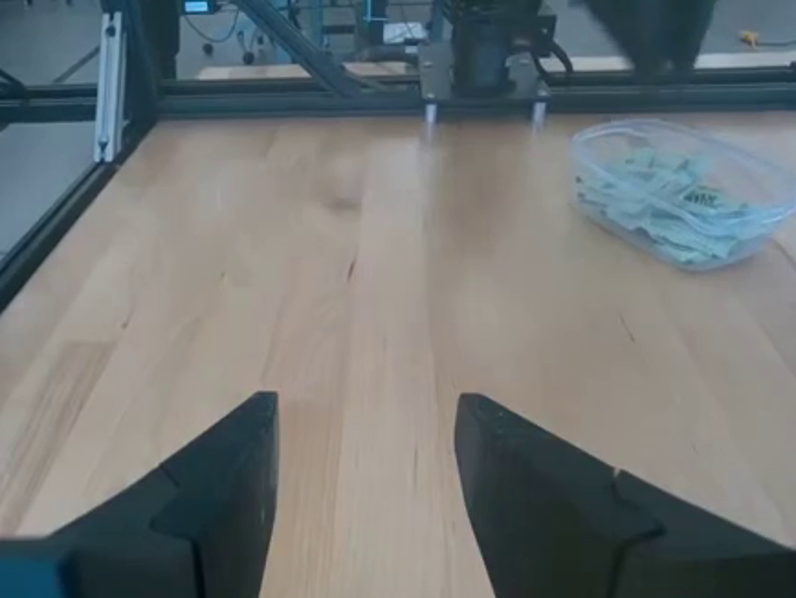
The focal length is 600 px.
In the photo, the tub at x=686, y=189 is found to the right of the gripper.
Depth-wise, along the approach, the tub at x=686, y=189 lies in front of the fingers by 31.4 cm.
